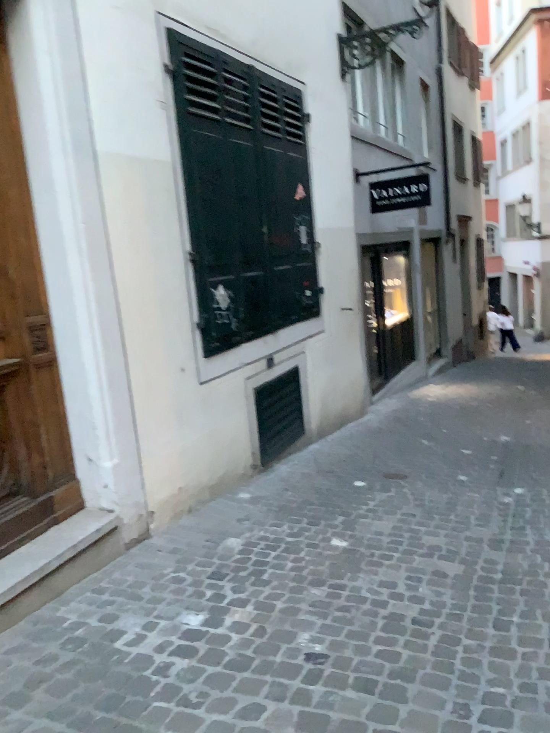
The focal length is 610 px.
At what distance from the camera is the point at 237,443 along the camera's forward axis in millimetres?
4434

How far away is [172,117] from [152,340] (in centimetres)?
136

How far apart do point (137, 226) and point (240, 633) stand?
2155mm

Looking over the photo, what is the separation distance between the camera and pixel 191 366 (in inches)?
154

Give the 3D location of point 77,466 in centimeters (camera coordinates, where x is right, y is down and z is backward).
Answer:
(-103, 57, -321)

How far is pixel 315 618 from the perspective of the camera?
2.50 metres

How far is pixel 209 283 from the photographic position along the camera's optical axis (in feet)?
13.4

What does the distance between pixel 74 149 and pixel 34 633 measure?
86.3 inches

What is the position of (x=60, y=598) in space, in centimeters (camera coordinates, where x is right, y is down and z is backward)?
(-96, 108, -275)

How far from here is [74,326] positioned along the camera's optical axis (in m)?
3.10

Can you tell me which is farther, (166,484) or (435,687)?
(166,484)

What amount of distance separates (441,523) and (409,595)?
94 centimetres

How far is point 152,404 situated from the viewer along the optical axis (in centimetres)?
351

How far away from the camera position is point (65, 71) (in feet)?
9.61

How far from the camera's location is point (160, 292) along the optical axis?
3.59 m

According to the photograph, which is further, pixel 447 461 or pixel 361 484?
pixel 447 461

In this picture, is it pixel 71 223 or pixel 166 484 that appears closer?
pixel 71 223

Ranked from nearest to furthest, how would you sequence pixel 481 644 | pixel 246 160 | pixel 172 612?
pixel 481 644, pixel 172 612, pixel 246 160

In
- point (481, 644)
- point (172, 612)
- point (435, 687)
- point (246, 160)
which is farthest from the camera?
point (246, 160)

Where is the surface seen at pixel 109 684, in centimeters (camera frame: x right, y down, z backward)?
(-58, 114, -215)

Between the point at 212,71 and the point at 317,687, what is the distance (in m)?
3.69

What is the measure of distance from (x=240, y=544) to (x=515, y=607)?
1397mm

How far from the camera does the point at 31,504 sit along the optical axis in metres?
2.99
